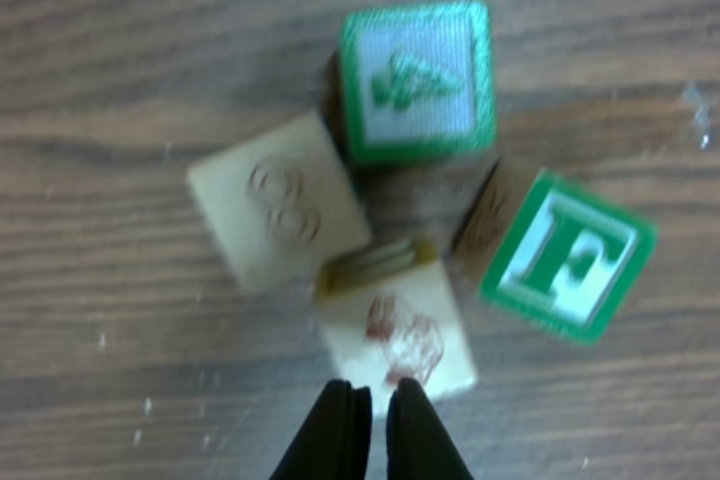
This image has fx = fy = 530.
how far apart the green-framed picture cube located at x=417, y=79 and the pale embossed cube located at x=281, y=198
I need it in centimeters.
They're about 3.7 centimeters apart.
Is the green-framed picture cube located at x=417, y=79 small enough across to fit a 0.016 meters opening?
Nope
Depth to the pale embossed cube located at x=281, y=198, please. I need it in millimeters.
It's about 108 millimeters away.
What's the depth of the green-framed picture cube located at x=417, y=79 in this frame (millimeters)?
The depth is 104 millimeters.
